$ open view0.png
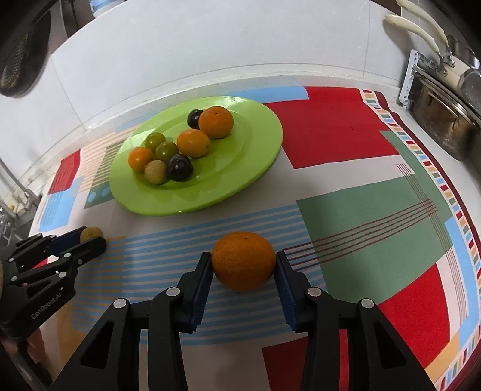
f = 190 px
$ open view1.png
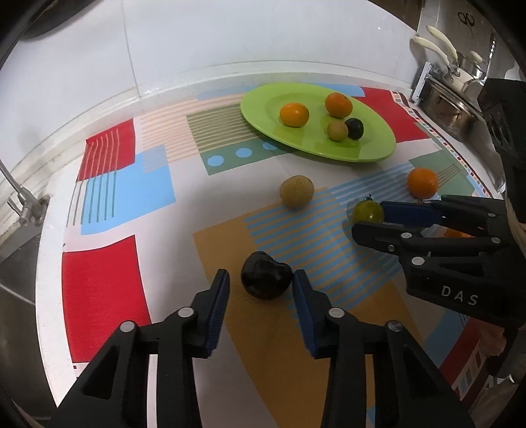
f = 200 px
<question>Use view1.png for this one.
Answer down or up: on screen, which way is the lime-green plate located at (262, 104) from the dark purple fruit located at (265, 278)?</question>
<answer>Up.</answer>
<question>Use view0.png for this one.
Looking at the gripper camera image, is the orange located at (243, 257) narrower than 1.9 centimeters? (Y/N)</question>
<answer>N.</answer>
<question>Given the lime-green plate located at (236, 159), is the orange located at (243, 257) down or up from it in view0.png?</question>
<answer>Down.</answer>
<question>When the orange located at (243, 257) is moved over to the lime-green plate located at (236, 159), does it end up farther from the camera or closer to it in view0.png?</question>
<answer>Farther.</answer>
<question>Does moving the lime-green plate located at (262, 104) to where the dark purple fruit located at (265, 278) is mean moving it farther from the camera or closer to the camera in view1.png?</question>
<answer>Closer.</answer>
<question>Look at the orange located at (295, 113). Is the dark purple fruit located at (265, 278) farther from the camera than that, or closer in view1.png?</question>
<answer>Closer.</answer>
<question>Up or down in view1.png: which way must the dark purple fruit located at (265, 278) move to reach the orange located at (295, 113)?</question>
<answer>Up.</answer>
